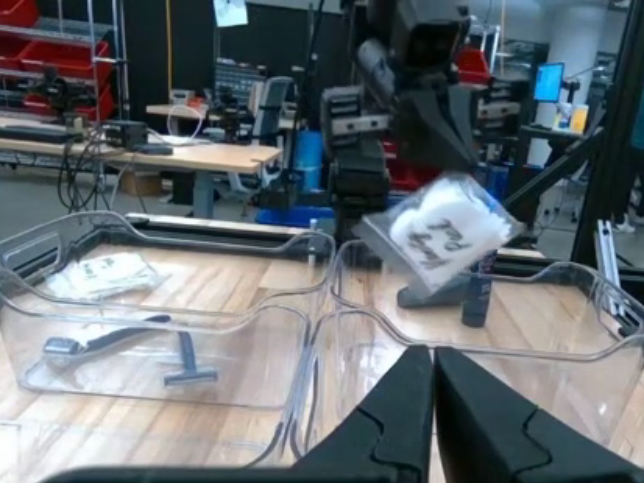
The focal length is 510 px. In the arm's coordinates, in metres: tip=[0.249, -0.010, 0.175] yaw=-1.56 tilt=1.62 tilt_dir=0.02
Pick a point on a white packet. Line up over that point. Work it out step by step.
White packet: pixel (434, 234)
Going straight down, the gripper lands: below the picture
Gap right in the picture ≈ 0.027 m
Gap up in the picture ≈ 0.284 m
Picture right, in the arm's axes = (cos(yaw), sin(yaw)) = (cos(-1.56), sin(-1.56)) = (0.011, -1.000)
Picture up, in the arm's axes = (-sin(yaw), cos(yaw)) = (1.000, 0.011)
Move = gap right × picture right + gap up × picture up = 0.027 × (0.011, -1.000) + 0.284 × (1.000, 0.011) = (0.284, -0.024) m
Target = tip + move = (0.249, -0.010) + (0.284, -0.024) = (0.533, -0.034) m
Distance to move = √(0.284² + (-0.024)²) = 0.285 m
Lined up before moving (within 0.02 m)? 0.285 ≥ 0.02, so no
